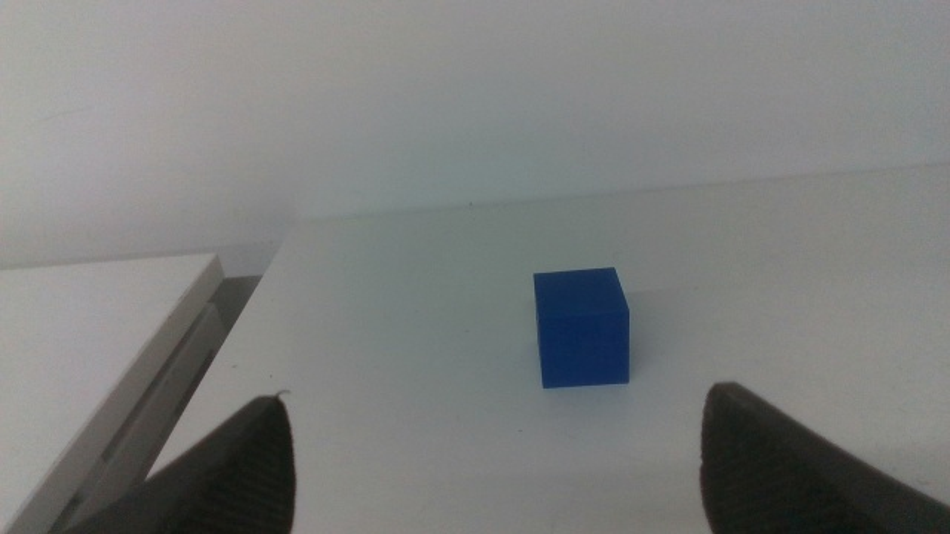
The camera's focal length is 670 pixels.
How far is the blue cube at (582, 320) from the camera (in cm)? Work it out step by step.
True size ≈ 6.8 cm
Edge pixels: (579, 270), (587, 385)
Size in pixels = sqrt((587 - 579)^2 + (385 - 270)^2) = 115 px
Depth = focal length * true size / size in pixels = 670 * 6.8 / 115 = 39.6 cm
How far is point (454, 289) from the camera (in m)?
0.51
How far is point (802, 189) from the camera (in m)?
0.59
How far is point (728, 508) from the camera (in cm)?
10.8
